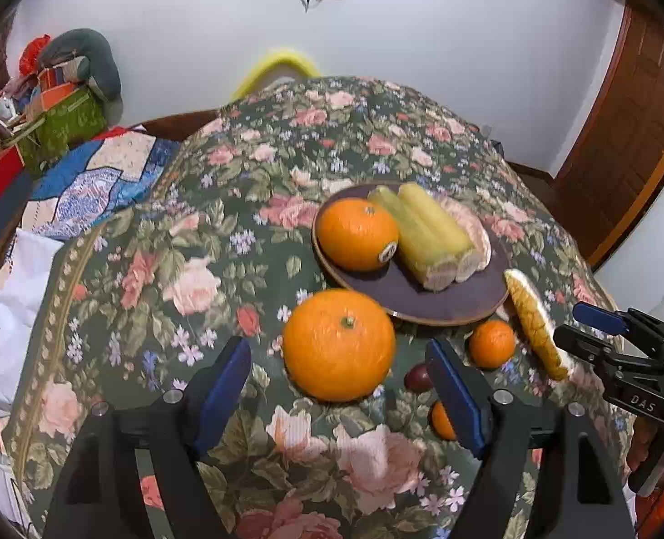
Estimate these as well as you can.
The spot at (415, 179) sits 36.4 centimeters from the camera.
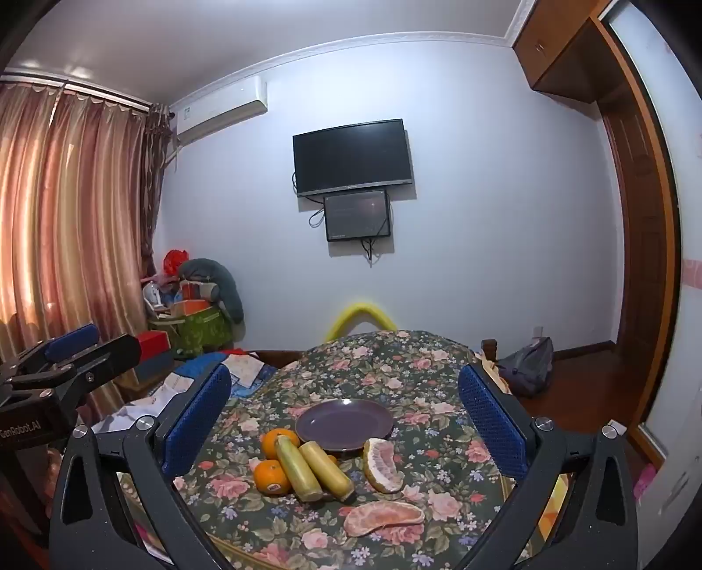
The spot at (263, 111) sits 165.1 centimeters from the camera.
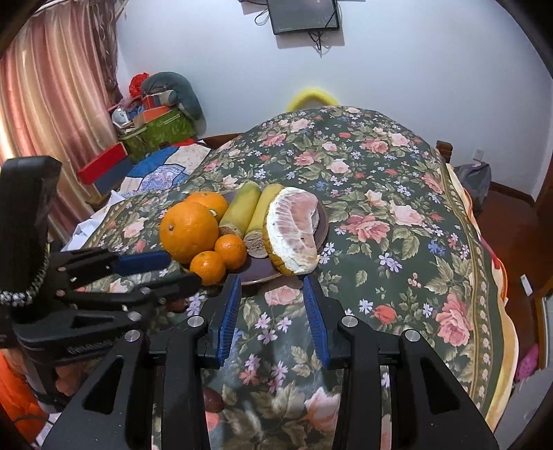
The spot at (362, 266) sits 20.3 centimeters from the camera.
